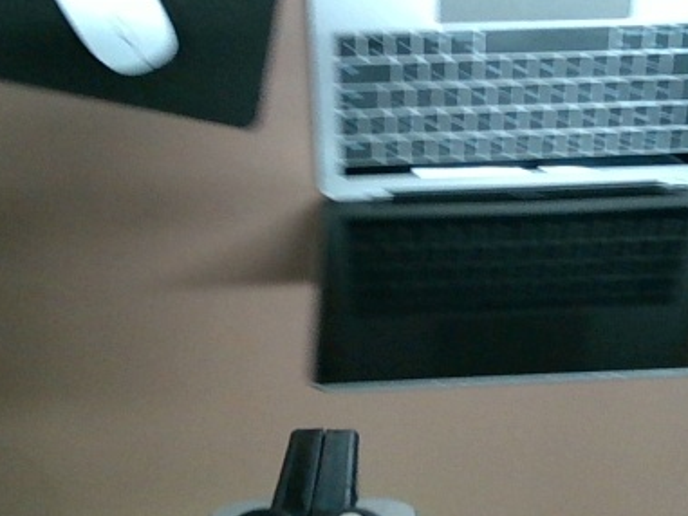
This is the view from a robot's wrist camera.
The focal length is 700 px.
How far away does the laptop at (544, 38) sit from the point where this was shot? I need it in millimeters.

It's 461 mm away.

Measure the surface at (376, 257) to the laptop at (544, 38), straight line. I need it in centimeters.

Close to 18.8 cm.

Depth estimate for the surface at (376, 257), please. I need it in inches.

That's 17.8 in.

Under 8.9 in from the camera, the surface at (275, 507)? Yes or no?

Yes.

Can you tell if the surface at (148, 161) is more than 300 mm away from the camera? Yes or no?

Yes.

